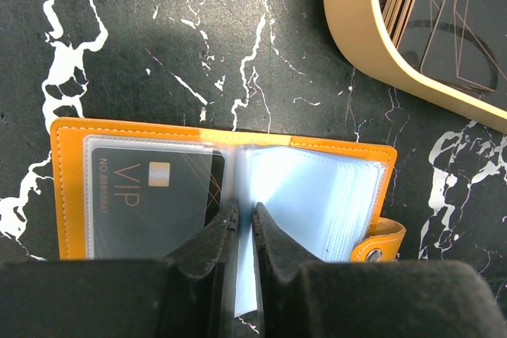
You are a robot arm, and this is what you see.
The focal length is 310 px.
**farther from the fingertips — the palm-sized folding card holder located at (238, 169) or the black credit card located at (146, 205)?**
the black credit card

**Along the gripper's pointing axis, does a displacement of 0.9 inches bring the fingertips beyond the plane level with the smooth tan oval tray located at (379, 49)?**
yes

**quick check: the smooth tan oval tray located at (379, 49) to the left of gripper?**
no

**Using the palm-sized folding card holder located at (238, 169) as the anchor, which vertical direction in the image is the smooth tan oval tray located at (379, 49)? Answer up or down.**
up

